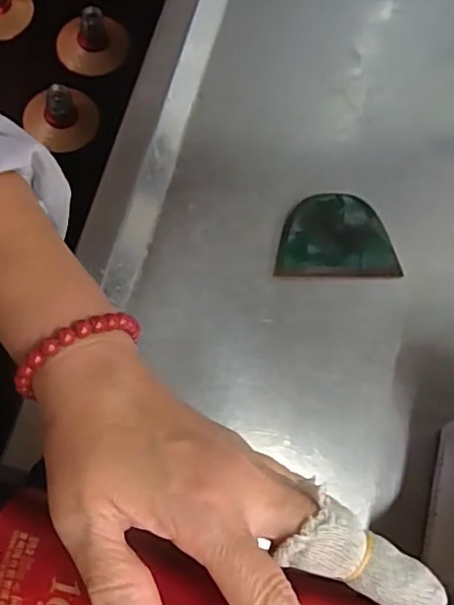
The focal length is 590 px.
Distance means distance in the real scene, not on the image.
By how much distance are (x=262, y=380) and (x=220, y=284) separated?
0.069 m

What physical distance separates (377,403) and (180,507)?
0.233 m

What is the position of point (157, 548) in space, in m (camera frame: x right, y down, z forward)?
(-0.028, 0.099, 0.221)

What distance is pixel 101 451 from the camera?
0.207 m

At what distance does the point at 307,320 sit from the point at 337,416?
2.59 inches

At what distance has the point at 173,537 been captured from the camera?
202 millimetres

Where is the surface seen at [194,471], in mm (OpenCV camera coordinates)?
(-13, 63, 208)

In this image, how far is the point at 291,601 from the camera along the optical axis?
19.6 cm

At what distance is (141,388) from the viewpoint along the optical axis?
231 mm

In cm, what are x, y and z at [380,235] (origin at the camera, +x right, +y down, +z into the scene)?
(9.7, -3.9, 43.5)

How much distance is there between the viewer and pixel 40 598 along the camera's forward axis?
7.94 inches

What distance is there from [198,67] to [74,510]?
0.353 meters

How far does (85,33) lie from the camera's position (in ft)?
2.143

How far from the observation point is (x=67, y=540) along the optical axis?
19.6 centimetres

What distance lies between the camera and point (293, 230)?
420 mm

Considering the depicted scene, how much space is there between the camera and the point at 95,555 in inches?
7.55
